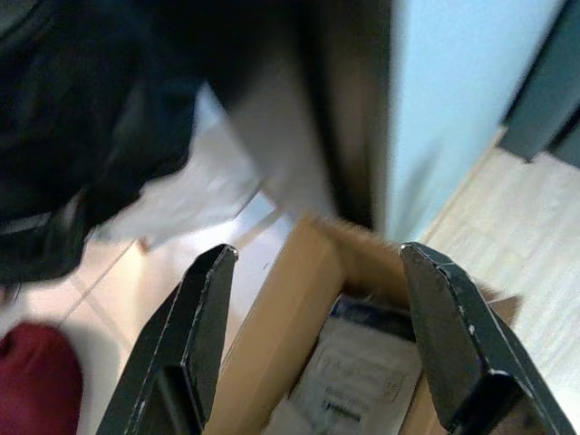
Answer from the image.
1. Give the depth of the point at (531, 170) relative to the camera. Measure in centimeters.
Maybe 70.2cm.
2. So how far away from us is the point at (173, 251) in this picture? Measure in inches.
34.3in, roughly.
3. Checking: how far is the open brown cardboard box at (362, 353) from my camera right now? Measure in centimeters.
The depth is 59.9cm.
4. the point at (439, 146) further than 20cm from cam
yes
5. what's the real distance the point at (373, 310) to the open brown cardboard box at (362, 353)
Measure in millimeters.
My estimate is 75mm.
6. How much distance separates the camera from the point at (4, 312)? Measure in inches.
Looks like 36.6in.
